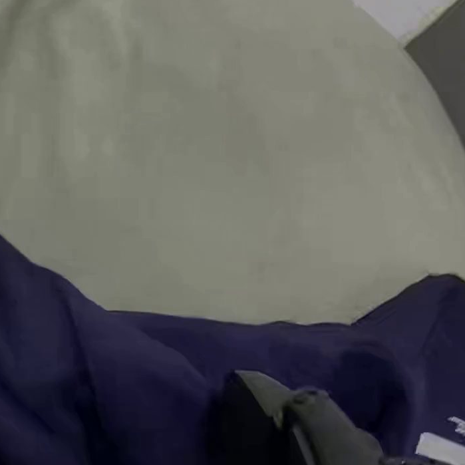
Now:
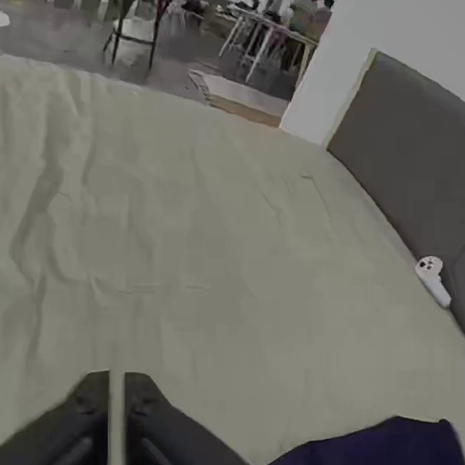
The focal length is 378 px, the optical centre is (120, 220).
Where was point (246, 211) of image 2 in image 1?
[367, 108]
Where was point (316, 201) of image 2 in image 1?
[419, 116]
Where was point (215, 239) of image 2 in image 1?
[348, 151]
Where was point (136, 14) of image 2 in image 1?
out of view
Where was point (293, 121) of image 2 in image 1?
out of view
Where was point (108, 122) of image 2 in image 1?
out of view
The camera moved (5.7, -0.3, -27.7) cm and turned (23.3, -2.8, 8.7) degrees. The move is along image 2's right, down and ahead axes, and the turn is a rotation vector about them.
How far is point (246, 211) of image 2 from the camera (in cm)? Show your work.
Match in image 1: (367, 108)
Lens distortion: too large to triangulate
Estimated depth ≈ 63.9 cm
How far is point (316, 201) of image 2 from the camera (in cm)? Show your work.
Match in image 1: (419, 116)
Lens distortion: too large to triangulate
Estimated depth ≈ 76.9 cm
